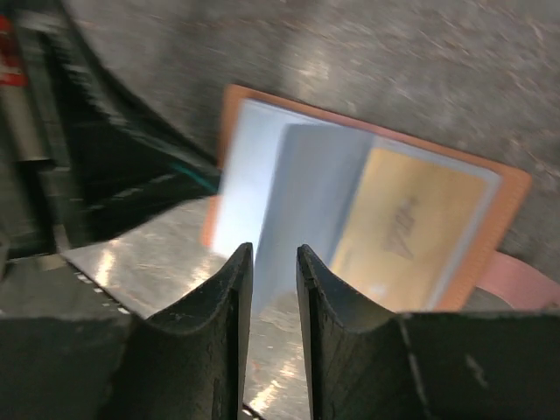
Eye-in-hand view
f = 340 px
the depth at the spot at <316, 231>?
roughly 7.7 inches
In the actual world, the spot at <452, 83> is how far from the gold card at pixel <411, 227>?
roughly 2.8 inches
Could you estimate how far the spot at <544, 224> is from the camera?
roughly 6.4 inches
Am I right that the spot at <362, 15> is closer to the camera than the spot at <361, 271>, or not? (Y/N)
Y
